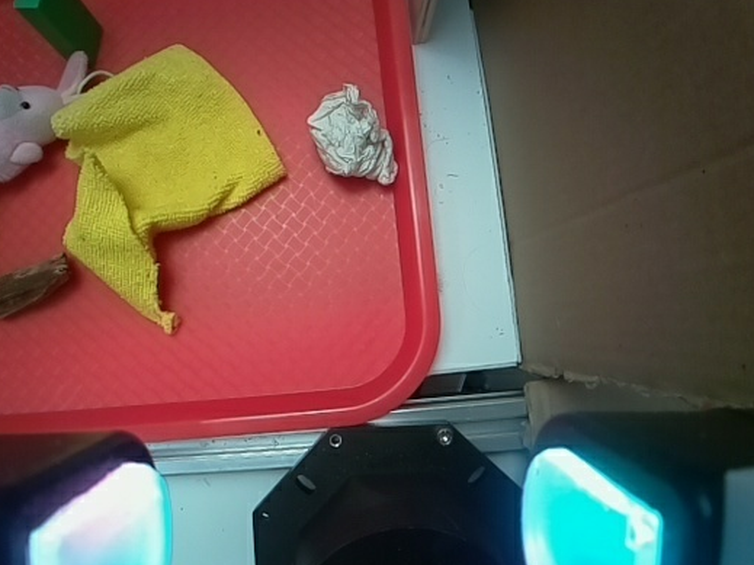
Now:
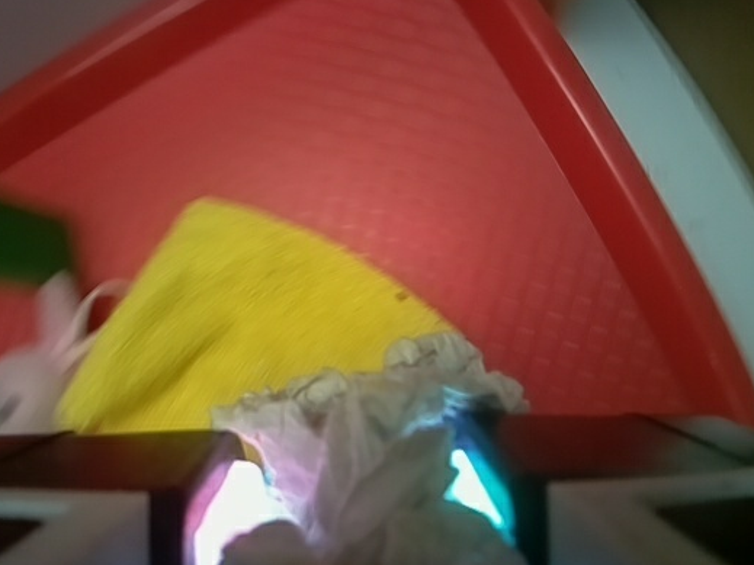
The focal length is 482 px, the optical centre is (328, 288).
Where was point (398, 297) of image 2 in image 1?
[259, 132]
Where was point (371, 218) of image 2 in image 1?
[268, 94]
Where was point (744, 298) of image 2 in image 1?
[460, 229]
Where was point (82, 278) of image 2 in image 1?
[91, 61]
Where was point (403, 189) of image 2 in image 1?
[293, 86]
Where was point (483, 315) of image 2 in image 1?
[304, 172]
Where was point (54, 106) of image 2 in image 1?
out of view
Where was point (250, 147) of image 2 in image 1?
[220, 28]
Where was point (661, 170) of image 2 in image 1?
[443, 139]
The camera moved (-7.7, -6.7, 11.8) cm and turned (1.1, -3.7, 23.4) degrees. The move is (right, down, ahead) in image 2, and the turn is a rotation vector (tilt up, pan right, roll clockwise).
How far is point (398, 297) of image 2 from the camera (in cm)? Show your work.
In image 1: (259, 132)
Lens distortion: small
With the camera's turn undone = (259, 132) rotated by (-1.1, 3.7, -23.4) degrees = (237, 177)
Parallax in x = 237 - 398 = -161 px
Pixels from centre = 237 - 328 = -91 px
Depth = (focal length * move right - pixels from centre * move ahead) / parallax = (482 * (-7.7) - (-91) * 11.8) / (-161) = (-3711.4 - (-1073.8)) / (-161) = -2637.6 / (-161) = 16.4 cm
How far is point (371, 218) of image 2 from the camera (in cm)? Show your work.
In image 1: (268, 94)
Lens distortion: small
With the camera's turn undone = (268, 94) rotated by (-1.1, 3.7, -23.4) degrees = (230, 139)
Parallax in x = 230 - 371 = -141 px
Pixels from centre = 230 - 328 = -98 px
Depth = (focal length * move right - pixels from centre * move ahead) / parallax = (482 * (-7.7) - (-98) * 11.8) / (-141) = (-3711.4 - (-1156.4)) / (-141) = -2555 / (-141) = 18.1 cm
